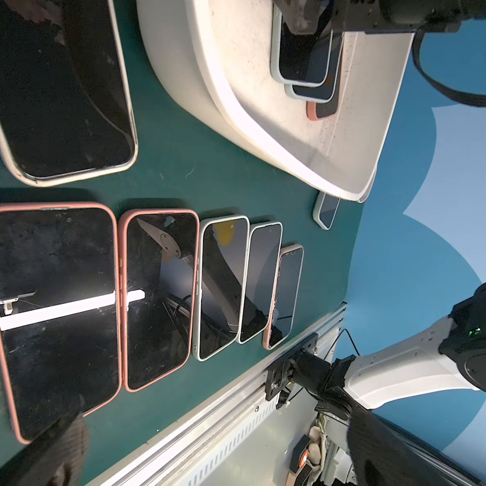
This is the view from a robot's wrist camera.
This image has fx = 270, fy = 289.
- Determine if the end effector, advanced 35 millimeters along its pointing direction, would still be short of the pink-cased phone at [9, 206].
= Yep.
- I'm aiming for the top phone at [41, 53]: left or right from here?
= left
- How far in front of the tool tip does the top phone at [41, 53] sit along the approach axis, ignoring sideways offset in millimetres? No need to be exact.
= 102
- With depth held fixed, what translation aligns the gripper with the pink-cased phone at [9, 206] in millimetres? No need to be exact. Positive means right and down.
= [-109, -49]
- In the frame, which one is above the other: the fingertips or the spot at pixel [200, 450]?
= The fingertips.
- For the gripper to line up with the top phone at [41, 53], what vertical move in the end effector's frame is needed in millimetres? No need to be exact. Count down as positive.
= -114
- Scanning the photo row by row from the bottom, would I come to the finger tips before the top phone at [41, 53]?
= Yep.
